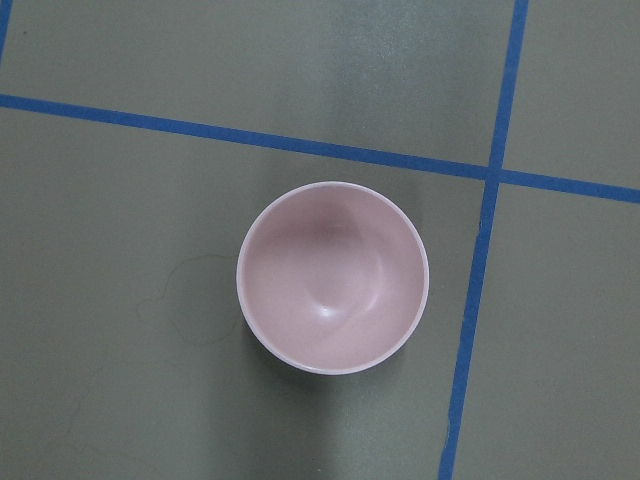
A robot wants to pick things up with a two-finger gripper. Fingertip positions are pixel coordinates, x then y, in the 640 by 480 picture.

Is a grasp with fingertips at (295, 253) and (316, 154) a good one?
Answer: Yes

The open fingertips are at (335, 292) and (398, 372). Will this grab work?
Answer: Yes

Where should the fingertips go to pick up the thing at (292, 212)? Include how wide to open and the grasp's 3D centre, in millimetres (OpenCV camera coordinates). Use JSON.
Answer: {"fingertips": [[359, 290], [422, 330]], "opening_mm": 51, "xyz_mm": [49, 50, 319]}

